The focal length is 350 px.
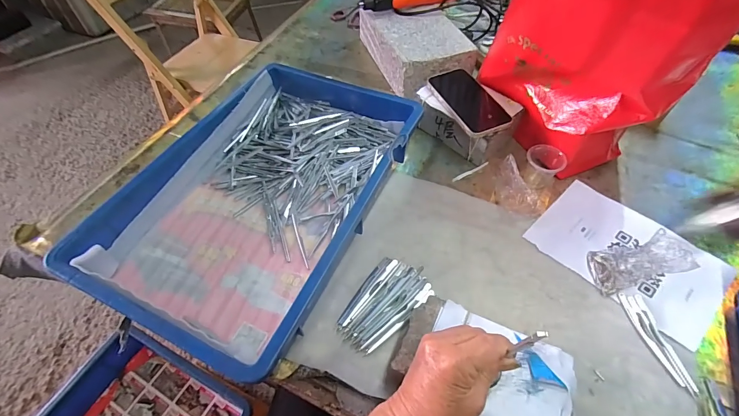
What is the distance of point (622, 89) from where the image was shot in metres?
0.41

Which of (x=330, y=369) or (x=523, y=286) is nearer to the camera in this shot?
(x=330, y=369)

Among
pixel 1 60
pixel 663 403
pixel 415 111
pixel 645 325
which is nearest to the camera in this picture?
pixel 663 403

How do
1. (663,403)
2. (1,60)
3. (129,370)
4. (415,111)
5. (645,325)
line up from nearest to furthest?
(663,403) → (645,325) → (415,111) → (129,370) → (1,60)

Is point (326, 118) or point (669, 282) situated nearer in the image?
point (669, 282)

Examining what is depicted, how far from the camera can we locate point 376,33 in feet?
2.13

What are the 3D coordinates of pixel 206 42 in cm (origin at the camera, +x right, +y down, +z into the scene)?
(-52.5, -53.2, 112.5)

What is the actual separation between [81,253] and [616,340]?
1.956ft

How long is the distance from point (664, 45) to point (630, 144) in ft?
0.90

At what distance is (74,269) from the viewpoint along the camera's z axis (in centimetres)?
36.3

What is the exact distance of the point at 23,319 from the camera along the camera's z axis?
34.66 inches

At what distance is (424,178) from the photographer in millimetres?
539

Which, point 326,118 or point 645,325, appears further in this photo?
point 326,118

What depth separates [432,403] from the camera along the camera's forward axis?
262 mm

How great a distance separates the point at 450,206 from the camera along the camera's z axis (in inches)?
19.76

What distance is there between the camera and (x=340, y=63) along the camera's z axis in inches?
28.08

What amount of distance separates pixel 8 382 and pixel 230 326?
0.85 metres

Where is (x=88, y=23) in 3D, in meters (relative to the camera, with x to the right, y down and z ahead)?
(-1.152, -0.758, 1.434)

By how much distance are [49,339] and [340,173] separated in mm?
928

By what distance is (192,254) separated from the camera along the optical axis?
448 mm

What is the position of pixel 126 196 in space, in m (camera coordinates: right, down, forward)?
(-0.293, -0.014, 0.422)

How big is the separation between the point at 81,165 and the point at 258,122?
0.98 meters

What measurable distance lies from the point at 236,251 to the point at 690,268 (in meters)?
0.56
